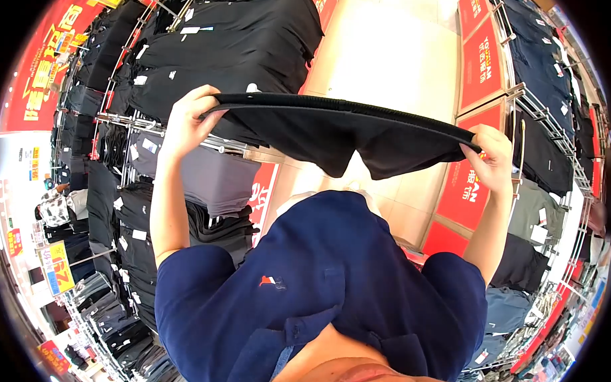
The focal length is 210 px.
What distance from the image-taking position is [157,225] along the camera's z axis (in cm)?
29.5

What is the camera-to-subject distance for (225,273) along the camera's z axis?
0.272 metres

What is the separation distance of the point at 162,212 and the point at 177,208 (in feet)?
0.109

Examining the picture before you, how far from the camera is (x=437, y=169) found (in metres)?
1.273

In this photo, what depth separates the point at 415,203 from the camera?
1.331 meters

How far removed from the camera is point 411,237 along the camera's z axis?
51.05 inches

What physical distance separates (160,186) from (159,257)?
14.8 centimetres

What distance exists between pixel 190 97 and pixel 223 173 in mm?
441

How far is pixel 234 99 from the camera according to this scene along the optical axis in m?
0.270

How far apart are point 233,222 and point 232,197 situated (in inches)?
5.72

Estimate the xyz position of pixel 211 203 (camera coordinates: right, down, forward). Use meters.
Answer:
(-0.346, 0.044, 0.697)

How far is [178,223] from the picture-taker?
333 millimetres

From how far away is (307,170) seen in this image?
155.0 centimetres

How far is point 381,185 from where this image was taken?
1.326 meters

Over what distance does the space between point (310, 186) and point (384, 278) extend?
4.242 ft

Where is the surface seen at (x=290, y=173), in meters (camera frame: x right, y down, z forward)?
(-0.109, -0.128, 1.520)

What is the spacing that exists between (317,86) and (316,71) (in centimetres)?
11.9

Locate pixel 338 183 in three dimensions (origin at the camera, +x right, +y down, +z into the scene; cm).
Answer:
(22.5, -4.9, 139.2)
